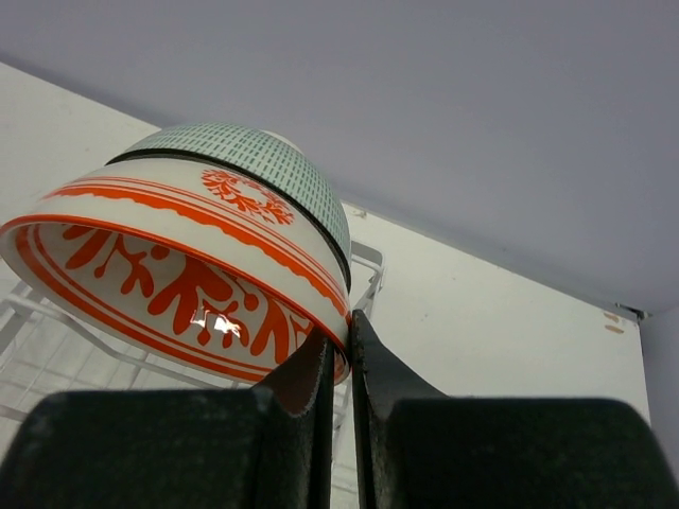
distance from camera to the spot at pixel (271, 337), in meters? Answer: 0.188m
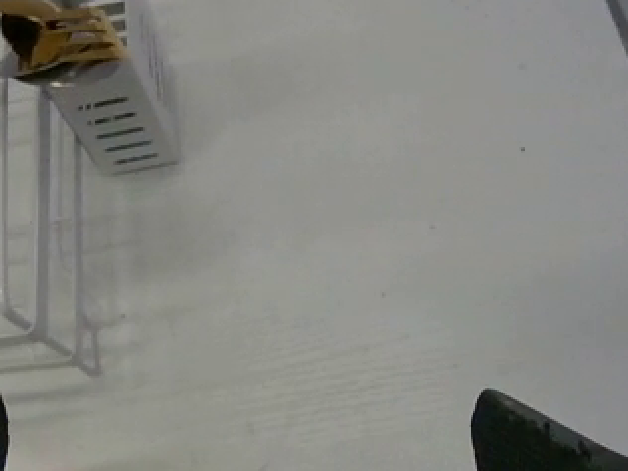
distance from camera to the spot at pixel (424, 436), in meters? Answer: 0.424m
